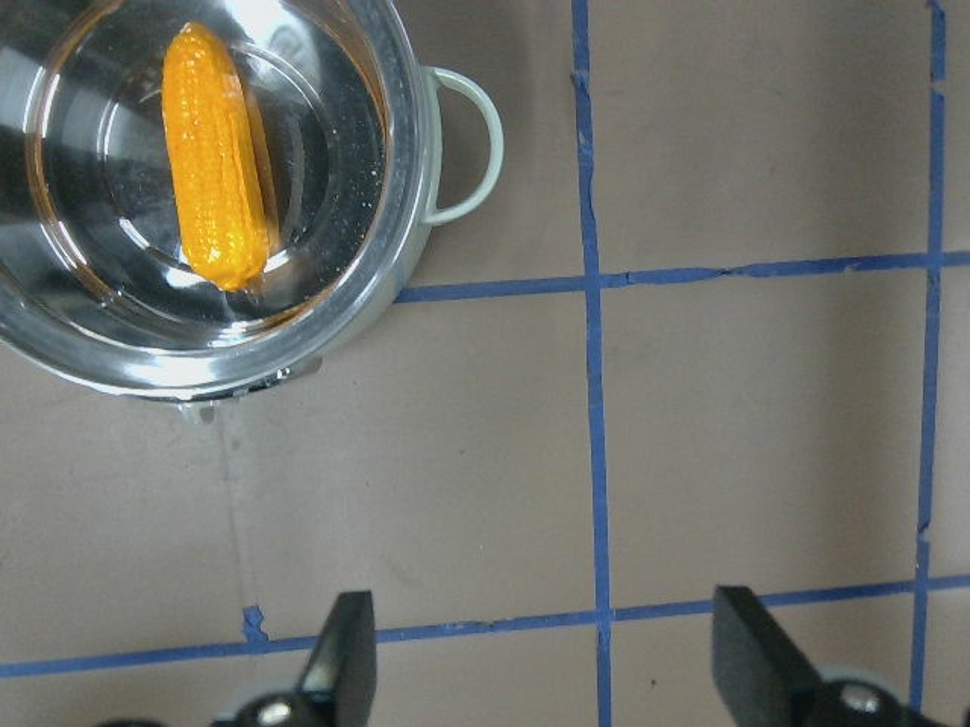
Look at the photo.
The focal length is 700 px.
From the fingertips, how far forward (along the gripper axis) is the corn @ [223, 230]? In millimetres, please. Number only. 213
In the image, to point at the corn @ [223, 230], up or down for the end effector? up
left or right for the corn @ [223, 230] left
